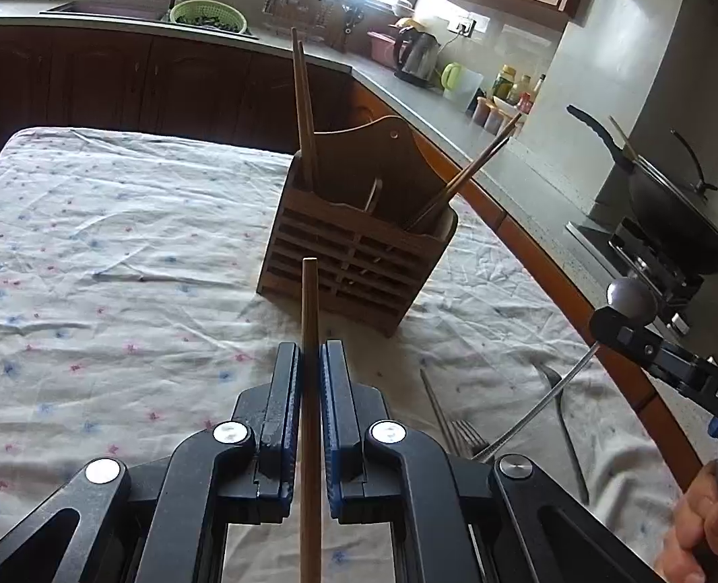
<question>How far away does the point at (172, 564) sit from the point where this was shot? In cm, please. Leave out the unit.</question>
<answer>4.6</answer>
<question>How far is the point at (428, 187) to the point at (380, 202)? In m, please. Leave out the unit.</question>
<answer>0.048</answer>
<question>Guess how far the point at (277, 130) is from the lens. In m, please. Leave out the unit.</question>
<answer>1.424</answer>
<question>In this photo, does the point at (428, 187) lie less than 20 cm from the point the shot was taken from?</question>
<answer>no</answer>
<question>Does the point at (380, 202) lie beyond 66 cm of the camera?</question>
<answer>no</answer>
